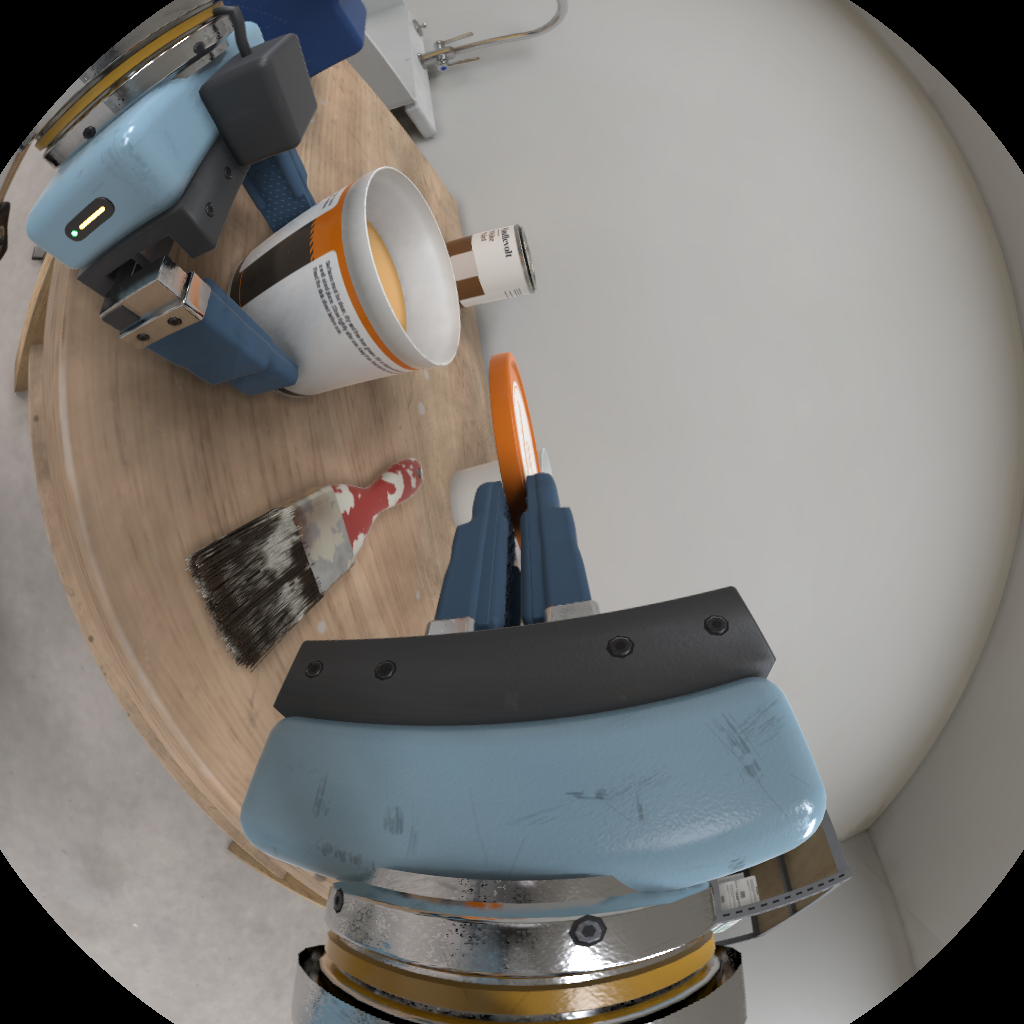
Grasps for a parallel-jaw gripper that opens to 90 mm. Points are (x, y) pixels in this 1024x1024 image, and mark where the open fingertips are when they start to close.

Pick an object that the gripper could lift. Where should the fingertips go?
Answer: [[326, 466], [357, 565]]

